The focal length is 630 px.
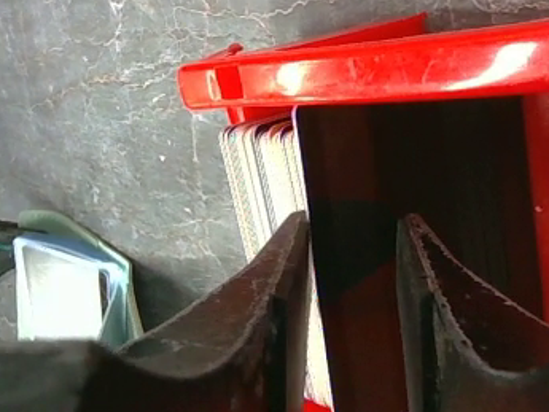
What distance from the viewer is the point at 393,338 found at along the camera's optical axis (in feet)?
0.502

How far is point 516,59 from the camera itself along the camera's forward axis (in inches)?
3.32

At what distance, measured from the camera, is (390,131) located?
14.4 cm

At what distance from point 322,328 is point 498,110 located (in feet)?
0.233

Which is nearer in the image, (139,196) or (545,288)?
(545,288)

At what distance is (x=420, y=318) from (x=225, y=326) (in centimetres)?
3.1

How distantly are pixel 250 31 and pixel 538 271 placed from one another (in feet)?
0.430

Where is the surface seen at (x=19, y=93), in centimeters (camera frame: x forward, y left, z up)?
(35.7, 13.8, 6.2)

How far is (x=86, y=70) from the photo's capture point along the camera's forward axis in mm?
307

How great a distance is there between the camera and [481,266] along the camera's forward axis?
0.162m

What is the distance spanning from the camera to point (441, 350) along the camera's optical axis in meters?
0.077

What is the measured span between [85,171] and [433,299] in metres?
0.279

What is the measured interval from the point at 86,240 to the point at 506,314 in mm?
305

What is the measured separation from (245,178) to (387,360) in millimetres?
58

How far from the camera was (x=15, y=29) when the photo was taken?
1.109ft

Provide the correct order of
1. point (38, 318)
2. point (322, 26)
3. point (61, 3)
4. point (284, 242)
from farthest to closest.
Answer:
point (38, 318) → point (61, 3) → point (322, 26) → point (284, 242)

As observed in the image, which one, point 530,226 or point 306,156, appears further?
point 530,226

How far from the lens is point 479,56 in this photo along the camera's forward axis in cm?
8.8

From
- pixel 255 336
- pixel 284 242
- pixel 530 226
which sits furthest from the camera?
pixel 530 226

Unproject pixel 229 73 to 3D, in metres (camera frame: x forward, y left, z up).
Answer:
(0.131, 0.009, 0.028)

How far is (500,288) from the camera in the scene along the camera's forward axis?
0.542 feet

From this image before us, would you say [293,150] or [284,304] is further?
[293,150]

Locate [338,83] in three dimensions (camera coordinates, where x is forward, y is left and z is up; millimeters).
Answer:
(110, -11, 22)
